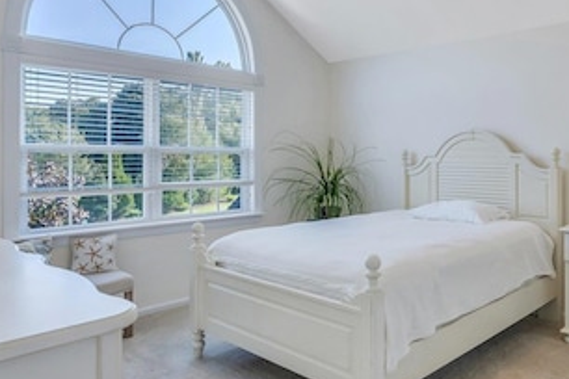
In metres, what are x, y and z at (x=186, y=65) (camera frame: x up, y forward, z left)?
(1.08, 4.48, 0.78)

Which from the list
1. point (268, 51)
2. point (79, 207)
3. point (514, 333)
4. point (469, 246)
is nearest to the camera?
point (469, 246)

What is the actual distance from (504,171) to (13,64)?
11.9ft

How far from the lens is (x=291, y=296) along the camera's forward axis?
2646mm

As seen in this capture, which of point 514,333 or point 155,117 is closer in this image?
point 514,333

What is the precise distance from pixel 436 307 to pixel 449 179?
2.05 metres

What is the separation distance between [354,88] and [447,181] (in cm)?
154

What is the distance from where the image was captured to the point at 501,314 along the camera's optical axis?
293 cm

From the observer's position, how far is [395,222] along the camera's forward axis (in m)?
3.76

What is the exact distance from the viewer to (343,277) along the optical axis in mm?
2417

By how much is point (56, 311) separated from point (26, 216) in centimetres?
326

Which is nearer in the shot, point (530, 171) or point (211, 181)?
point (530, 171)

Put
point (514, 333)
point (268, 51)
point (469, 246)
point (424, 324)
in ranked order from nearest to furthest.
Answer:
1. point (424, 324)
2. point (469, 246)
3. point (514, 333)
4. point (268, 51)

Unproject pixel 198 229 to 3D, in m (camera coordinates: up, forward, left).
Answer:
(-0.24, 3.37, 0.50)

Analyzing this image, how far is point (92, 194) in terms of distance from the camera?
419cm

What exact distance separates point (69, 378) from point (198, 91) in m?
3.90

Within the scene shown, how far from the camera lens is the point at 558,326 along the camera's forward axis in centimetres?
345

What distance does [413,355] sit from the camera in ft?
7.76

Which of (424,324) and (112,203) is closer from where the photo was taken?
(424,324)

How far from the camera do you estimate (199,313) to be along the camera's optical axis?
3.33 metres

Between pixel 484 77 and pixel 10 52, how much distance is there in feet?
11.5

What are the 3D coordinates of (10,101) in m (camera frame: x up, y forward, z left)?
(0.61, 3.75, 1.76)

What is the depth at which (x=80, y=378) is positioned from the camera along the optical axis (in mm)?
951
